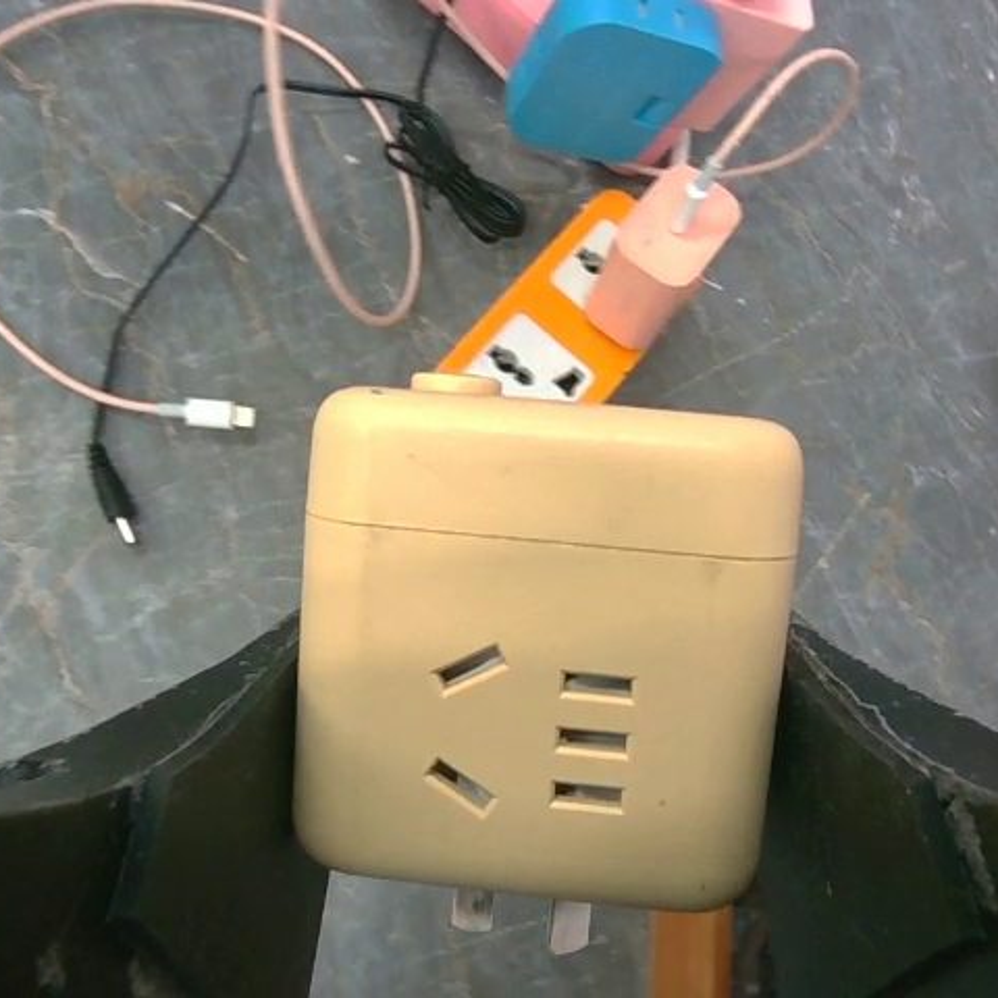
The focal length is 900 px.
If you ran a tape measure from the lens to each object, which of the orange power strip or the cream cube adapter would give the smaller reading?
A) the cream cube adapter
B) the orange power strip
A)
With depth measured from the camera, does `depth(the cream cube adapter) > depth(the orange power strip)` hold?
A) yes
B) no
B)
